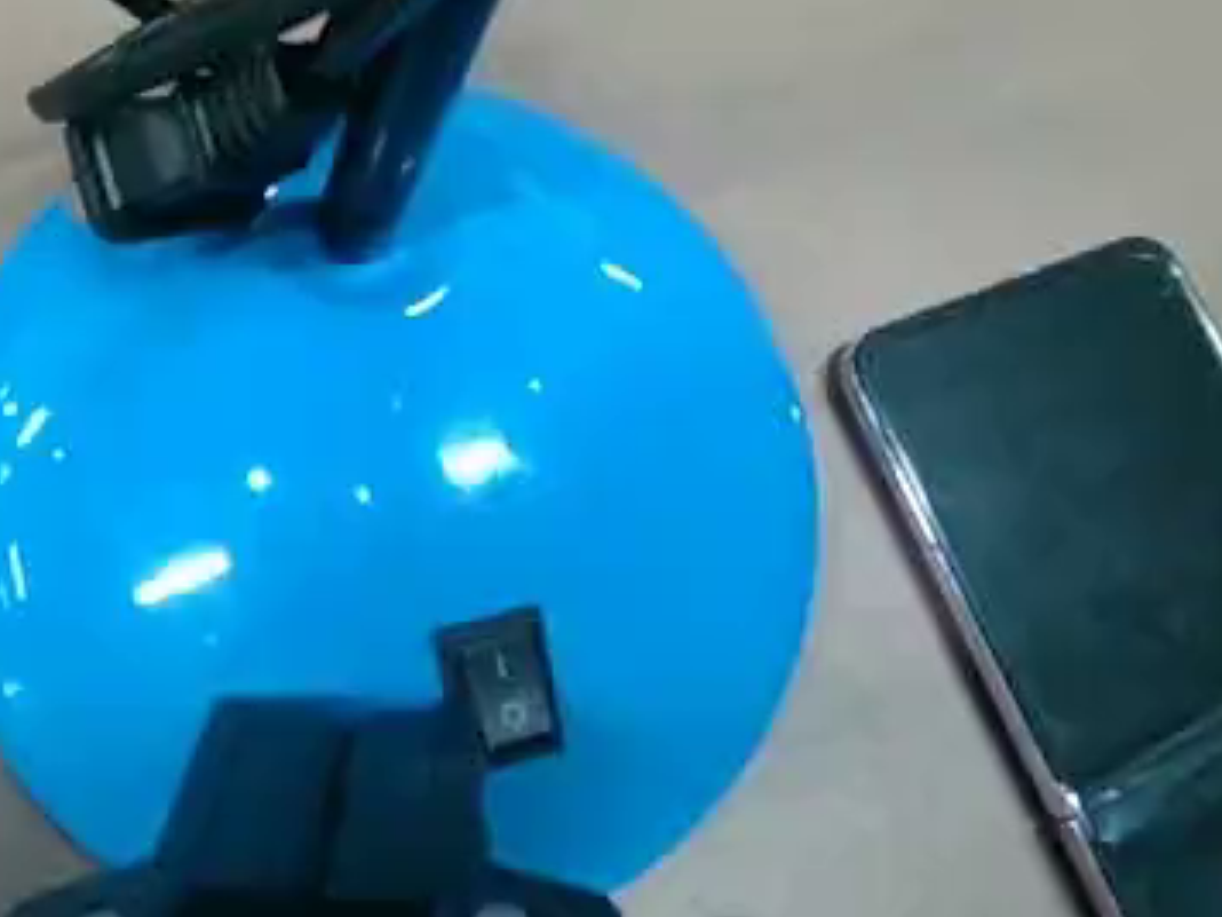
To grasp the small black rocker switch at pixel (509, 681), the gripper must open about 14 millimetres.
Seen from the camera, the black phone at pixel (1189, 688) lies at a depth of 218 millimetres.
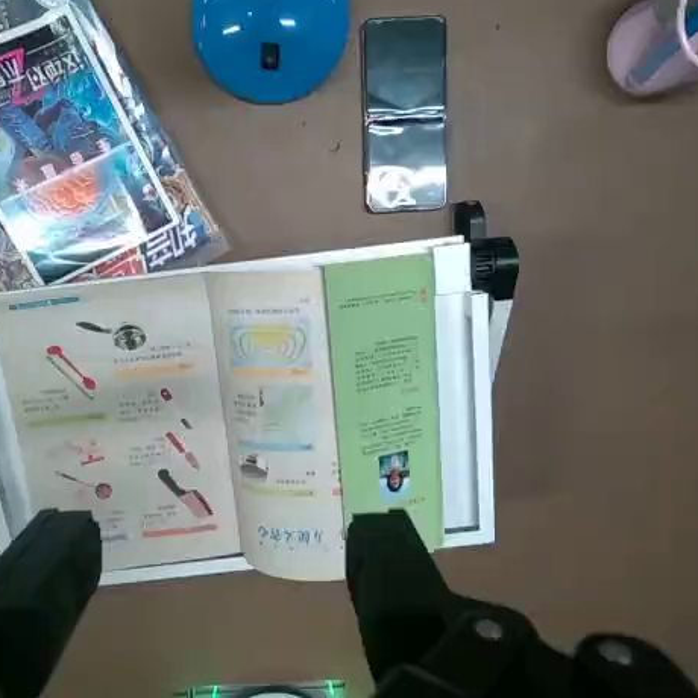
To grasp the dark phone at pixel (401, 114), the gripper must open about 76 millimetres.
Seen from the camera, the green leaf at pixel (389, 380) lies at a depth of 436 millimetres.
